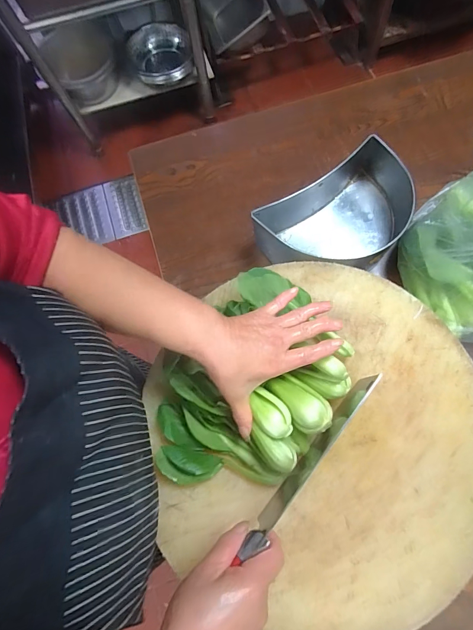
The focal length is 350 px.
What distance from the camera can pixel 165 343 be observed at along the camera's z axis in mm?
326

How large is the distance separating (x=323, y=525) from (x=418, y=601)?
10.8cm

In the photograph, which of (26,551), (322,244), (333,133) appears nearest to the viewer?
(26,551)

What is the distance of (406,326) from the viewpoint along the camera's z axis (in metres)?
0.42

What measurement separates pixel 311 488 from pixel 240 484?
0.08 metres

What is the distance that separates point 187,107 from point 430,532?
59.83 inches

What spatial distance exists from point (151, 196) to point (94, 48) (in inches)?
39.96

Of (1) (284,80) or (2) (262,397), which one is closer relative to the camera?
(2) (262,397)

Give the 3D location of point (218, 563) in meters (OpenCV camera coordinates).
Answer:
(-0.011, 0.198, 0.295)

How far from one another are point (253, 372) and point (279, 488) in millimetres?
144

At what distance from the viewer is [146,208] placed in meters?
0.60

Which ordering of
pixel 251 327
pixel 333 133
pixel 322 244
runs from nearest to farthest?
pixel 251 327 < pixel 322 244 < pixel 333 133

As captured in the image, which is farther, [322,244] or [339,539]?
[322,244]

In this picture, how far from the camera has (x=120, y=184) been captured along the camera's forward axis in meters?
1.43

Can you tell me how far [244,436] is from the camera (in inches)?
14.60

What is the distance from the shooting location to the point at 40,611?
0.18 meters

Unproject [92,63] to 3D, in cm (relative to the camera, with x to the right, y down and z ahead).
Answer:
(-50.3, -90.9, 123.9)

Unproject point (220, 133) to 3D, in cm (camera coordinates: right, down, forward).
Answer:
(-2.4, -33.8, 62.8)

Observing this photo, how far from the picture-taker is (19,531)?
18.1 centimetres

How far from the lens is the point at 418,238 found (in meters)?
0.45

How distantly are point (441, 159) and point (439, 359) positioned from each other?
0.38 m

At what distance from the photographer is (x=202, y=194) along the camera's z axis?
23.43 inches
